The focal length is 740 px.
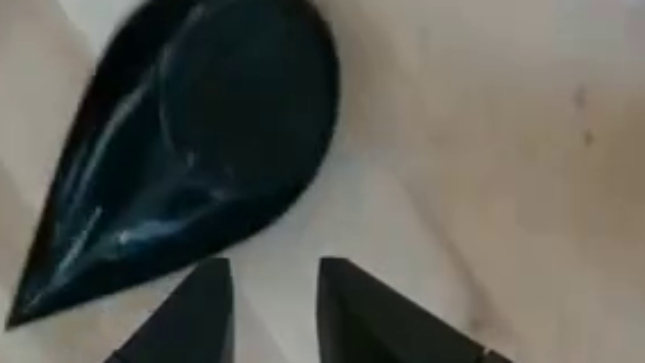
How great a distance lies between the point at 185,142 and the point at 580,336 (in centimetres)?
7.7

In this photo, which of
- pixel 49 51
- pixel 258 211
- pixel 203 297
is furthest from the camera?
pixel 49 51

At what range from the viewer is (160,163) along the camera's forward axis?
0.142 meters

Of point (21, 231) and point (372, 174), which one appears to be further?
point (21, 231)

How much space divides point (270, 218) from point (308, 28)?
3.6 cm

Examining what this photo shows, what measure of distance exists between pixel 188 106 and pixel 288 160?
23 mm

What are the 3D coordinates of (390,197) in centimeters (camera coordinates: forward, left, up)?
(13.9, -1.2, -0.3)

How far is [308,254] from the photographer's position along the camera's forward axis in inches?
5.89

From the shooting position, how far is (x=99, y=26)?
0.161 m

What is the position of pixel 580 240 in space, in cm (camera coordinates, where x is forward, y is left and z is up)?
(12.6, -4.1, -0.9)

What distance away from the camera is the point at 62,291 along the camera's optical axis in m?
0.151

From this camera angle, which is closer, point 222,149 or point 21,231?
point 222,149

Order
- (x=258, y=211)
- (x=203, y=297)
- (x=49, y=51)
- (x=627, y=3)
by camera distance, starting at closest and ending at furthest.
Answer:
(x=203, y=297)
(x=627, y=3)
(x=258, y=211)
(x=49, y=51)

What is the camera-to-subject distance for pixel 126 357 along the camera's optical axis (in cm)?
7.2

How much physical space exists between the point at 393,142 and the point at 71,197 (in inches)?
2.59

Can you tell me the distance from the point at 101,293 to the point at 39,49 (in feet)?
0.207

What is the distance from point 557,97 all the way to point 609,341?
4.0 cm

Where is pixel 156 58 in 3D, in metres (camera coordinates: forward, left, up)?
(0.141, 0.033, 0.024)

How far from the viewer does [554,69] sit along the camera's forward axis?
0.401ft

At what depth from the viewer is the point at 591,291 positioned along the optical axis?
0.127 m

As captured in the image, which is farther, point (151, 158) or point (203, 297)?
point (151, 158)

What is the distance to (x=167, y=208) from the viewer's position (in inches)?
5.60

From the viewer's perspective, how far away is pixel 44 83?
0.172 m
